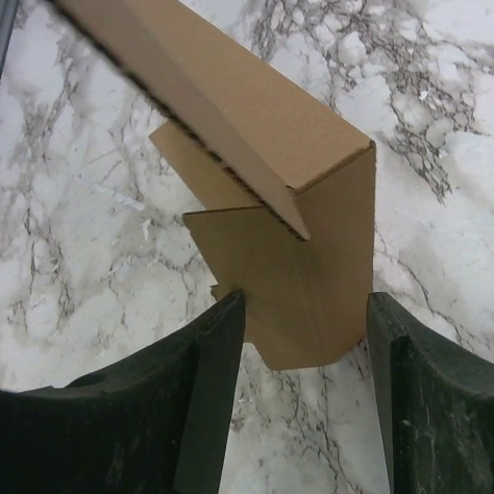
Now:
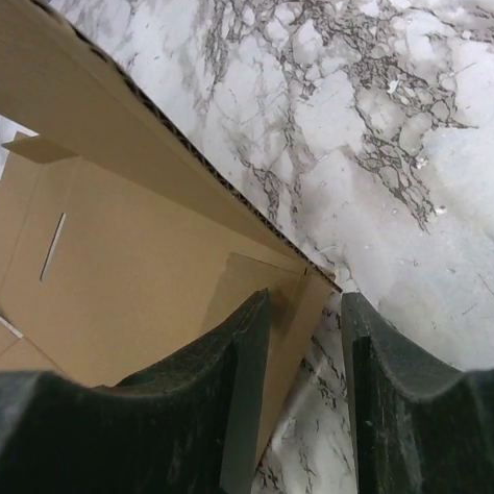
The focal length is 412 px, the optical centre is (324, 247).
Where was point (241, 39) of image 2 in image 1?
[289, 33]
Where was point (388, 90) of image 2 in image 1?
[419, 96]
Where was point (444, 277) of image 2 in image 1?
[454, 238]
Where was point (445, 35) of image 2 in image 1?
[469, 66]
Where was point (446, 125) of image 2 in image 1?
[465, 130]
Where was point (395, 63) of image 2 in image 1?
[427, 78]
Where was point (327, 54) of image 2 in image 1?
[369, 61]
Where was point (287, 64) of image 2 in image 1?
[331, 61]
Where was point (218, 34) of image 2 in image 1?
[267, 25]
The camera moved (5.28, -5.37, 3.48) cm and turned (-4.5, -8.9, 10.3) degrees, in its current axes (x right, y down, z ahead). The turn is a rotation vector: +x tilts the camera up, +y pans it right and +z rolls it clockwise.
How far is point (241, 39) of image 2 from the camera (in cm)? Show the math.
Same point in image 1: (289, 33)
Lens distortion: small
Corrected for the turn = (289, 33) rotated by (4.5, 8.9, -10.3) degrees = (311, -3)
Shift in x = 311 - 241 = 70 px
Pixels from centre = 311 - 324 = -13 px
Depth = (focal length × move right - pixels from centre × move ahead) / shift = (412 × 5.28 - (-13) × 3.48) / 70 = (2175.36 - (-45.24)) / 70 = 2220.6 / 70 = 31.7 cm
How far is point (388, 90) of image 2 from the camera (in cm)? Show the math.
Same point in image 1: (419, 96)
Lens distortion: small
Corrected for the turn = (419, 96) rotated by (4.5, 8.9, -10.3) degrees = (459, 28)
Shift in x = 459 - 388 = 71 px
Pixels from centre = 459 - 324 = 135 px
Depth = (focal length × move right - pixels from centre × move ahead) / shift = (412 × 5.28 - 135 × 3.48) / 71 = (2175.36 - 469.8) / 71 = 1705.56 / 71 = 24.0 cm
